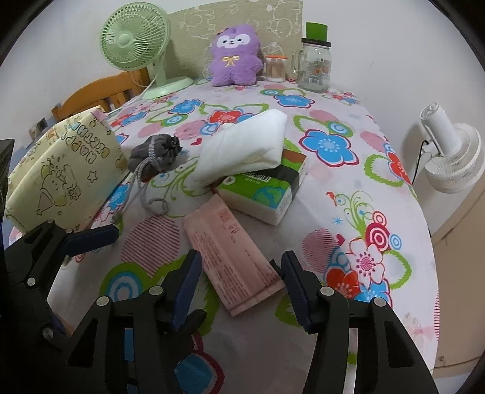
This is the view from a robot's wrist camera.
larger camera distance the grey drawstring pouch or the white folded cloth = grey drawstring pouch
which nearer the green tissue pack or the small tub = green tissue pack
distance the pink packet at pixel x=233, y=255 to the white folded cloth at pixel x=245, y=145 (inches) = 3
